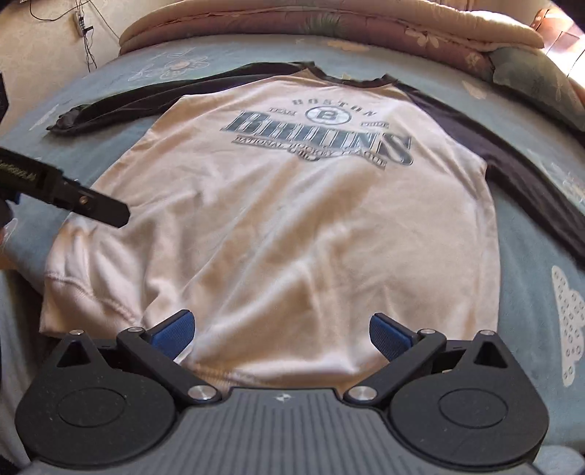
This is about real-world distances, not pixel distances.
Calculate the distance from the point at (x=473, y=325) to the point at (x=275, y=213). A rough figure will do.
7 inches
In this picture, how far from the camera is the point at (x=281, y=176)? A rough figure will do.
10 inches
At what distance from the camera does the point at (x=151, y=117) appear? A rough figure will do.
14 inches
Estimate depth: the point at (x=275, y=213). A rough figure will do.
9 inches
